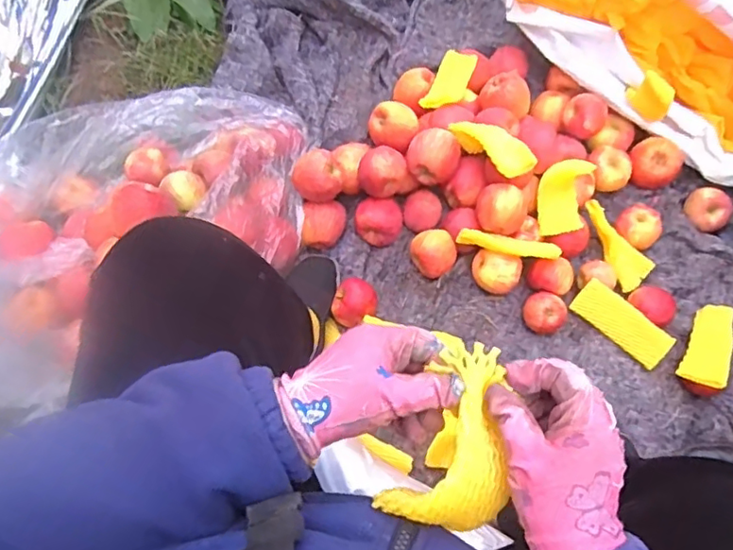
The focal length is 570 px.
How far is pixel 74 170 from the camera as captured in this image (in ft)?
2.987

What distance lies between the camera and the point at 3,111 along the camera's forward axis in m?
1.084

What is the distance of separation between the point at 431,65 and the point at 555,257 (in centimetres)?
45.5

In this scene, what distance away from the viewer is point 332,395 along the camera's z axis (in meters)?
0.344

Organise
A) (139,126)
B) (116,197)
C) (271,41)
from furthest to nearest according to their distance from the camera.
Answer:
(271,41), (139,126), (116,197)

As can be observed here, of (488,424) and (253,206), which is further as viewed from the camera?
(253,206)

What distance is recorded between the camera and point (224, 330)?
0.549 m

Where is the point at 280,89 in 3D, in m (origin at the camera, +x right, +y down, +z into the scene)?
(-0.156, -0.339, 1.071)

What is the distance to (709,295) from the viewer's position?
899mm

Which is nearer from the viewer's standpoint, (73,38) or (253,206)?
(253,206)

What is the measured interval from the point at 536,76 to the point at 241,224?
0.621m

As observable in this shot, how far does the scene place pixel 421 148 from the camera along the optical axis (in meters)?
0.894

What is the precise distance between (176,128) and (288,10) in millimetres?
321

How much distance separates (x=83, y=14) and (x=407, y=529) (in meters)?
1.145

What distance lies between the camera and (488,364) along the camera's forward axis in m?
0.357

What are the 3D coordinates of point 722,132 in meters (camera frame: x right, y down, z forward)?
(0.606, -0.241, 0.949)

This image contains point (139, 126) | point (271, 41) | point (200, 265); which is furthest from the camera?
point (271, 41)

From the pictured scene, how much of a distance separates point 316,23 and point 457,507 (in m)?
0.958

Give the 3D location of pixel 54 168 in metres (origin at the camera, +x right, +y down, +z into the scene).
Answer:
(-0.474, -0.161, 0.908)

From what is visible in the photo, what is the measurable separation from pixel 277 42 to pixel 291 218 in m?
0.370

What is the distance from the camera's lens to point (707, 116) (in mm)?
958

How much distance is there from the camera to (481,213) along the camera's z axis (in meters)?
0.899

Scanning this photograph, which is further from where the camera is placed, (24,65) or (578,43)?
(24,65)
